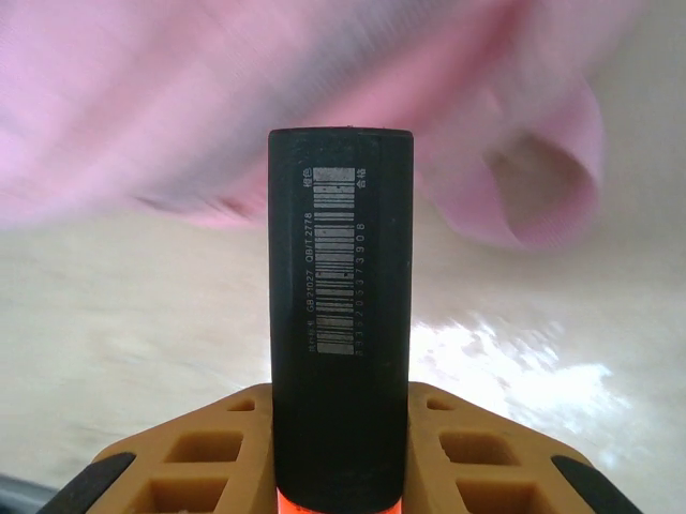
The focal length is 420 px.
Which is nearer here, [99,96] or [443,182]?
[443,182]

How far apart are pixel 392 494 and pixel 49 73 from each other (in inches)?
10.63

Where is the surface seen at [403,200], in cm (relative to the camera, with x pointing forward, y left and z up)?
(7.2, -1.1, 0.9)

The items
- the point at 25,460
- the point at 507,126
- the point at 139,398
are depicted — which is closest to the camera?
the point at 507,126

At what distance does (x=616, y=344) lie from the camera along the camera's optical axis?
0.486 feet

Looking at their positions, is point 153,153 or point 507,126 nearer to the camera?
point 507,126

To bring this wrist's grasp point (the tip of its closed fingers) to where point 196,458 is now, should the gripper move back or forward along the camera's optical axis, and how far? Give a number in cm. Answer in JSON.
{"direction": "back", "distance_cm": 2.1}

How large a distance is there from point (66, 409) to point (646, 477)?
0.306 m

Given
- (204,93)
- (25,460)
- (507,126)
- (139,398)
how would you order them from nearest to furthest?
(507,126), (204,93), (139,398), (25,460)

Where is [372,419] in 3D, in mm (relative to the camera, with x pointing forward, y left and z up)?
(74, -6, -29)

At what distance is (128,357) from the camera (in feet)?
0.780

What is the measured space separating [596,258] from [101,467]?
155 millimetres

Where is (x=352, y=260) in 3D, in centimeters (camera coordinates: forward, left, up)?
(7.1, -0.2, -0.1)

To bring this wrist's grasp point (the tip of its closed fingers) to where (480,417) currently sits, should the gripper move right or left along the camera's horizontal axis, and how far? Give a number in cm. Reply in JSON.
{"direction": "right", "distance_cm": 2.5}

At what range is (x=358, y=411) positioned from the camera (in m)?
0.073

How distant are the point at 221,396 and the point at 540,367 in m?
0.152

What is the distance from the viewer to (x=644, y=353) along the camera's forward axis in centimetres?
14.5

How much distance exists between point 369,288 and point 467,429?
30 mm

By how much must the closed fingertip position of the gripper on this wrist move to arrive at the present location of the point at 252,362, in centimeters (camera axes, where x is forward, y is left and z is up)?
(11.3, 4.4, -1.9)

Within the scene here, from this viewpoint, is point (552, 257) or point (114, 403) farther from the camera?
point (114, 403)

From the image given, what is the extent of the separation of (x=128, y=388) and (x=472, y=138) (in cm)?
22.6

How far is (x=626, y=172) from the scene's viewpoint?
0.141m

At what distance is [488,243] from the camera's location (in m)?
0.160

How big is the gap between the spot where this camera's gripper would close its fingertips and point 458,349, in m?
0.089

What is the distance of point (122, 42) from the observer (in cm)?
20.9

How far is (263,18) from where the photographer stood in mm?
180

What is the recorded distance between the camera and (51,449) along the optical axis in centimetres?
27.6
